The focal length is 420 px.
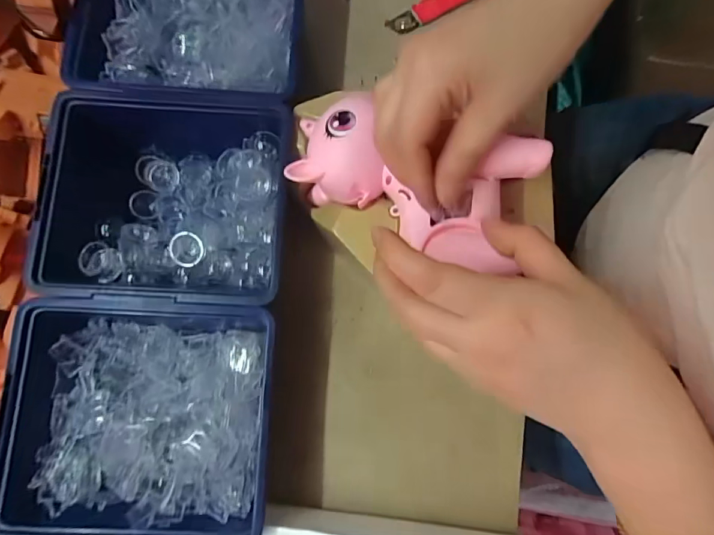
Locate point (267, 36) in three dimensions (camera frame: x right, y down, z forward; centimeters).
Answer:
(-6.8, -17.6, 31.8)

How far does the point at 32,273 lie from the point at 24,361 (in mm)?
56

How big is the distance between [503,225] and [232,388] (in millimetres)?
207

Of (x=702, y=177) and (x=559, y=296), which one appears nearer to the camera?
(x=559, y=296)

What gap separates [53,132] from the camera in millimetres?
285

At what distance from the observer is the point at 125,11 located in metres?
0.32

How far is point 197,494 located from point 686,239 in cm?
33.5

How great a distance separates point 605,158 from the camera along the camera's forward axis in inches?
15.22

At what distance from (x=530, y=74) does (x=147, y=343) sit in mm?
290

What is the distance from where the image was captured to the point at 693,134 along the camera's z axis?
297mm

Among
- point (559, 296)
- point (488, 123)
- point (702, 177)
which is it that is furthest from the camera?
point (702, 177)

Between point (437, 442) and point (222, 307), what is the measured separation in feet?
0.57

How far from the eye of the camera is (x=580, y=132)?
402mm

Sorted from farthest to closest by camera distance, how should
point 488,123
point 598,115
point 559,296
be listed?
point 598,115
point 488,123
point 559,296

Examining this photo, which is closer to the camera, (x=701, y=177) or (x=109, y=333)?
(x=701, y=177)

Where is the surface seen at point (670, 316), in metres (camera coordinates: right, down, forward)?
(0.193, 0.030, 0.256)

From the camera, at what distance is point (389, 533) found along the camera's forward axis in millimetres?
263

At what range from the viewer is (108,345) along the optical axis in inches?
11.23

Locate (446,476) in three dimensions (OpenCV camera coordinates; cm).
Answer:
(6.2, 14.5, 28.9)

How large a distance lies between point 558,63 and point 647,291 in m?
0.17

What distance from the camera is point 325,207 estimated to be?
0.30m

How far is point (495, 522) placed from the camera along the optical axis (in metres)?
0.28
